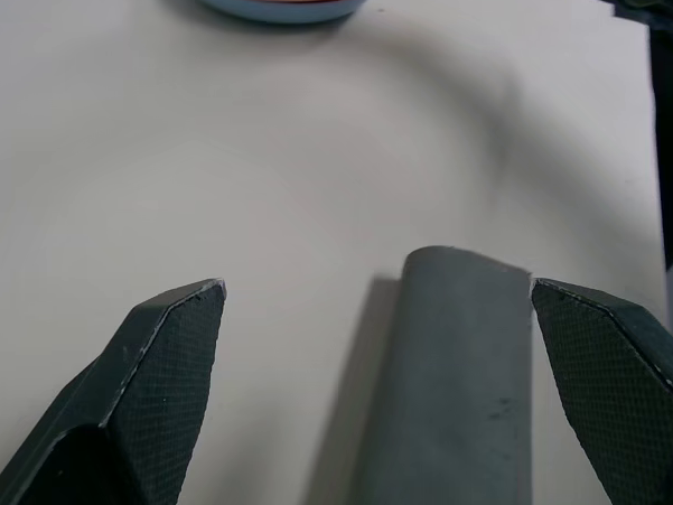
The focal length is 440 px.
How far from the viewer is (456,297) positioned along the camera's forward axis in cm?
18.7

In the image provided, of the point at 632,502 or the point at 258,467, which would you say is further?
the point at 258,467

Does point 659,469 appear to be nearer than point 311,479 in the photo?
Yes

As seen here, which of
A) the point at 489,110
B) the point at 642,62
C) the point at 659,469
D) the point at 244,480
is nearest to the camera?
the point at 659,469

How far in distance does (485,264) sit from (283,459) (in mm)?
118

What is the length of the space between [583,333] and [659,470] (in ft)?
0.083

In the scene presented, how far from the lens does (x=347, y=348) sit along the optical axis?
192 mm

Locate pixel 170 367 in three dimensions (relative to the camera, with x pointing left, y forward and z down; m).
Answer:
(0.027, 0.072, 0.019)

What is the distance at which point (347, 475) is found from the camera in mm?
160

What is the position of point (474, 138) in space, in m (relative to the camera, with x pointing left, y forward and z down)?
(-0.097, 0.313, -0.081)

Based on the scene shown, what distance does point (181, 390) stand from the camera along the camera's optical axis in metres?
0.076

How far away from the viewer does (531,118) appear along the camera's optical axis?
0.340 metres

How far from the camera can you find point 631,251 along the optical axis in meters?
0.263

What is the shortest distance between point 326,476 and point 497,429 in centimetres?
6.3

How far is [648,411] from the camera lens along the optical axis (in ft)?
0.205

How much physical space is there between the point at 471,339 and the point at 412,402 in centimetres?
3.8

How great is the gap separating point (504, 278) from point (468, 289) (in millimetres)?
20

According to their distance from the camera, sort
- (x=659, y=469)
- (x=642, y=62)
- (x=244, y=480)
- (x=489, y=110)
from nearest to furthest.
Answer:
(x=659, y=469) → (x=244, y=480) → (x=489, y=110) → (x=642, y=62)

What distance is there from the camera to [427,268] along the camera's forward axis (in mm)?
197

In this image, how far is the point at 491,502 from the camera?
0.456 feet

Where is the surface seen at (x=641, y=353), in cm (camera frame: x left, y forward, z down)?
(-4.5, 6.5, 1.5)

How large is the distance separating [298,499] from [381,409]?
0.041 meters
